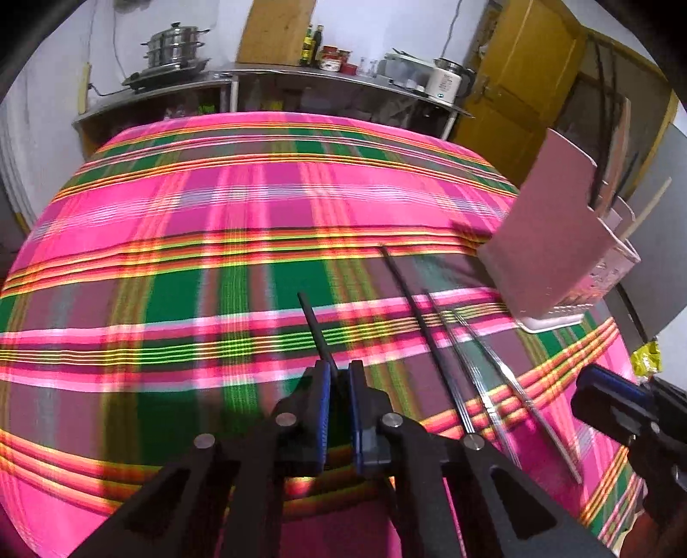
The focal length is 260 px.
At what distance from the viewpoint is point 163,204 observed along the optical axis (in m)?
0.173

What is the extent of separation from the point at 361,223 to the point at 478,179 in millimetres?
299

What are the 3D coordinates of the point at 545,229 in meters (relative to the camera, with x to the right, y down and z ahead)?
(0.154, -0.053, 0.148)

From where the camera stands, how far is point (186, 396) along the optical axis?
10.5cm

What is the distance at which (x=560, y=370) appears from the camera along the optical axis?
16.1cm

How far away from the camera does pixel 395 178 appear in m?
0.264

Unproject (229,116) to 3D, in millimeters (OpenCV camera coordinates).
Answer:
(-182, -301, 326)

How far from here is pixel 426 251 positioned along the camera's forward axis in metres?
0.200

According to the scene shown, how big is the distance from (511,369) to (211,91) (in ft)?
3.954

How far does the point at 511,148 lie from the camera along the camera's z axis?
4.132ft

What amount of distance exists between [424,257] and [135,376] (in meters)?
0.207

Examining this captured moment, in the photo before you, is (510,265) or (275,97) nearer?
(510,265)

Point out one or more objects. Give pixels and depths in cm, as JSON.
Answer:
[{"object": "black chopstick", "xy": [315, 324], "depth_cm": 14.3}, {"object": "plaid tablecloth", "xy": [193, 214], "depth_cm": 17.1}]

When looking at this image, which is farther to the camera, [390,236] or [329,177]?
[329,177]

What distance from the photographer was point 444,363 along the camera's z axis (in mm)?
144

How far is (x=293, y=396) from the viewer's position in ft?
0.309

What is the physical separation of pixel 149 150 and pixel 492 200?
1.547 ft
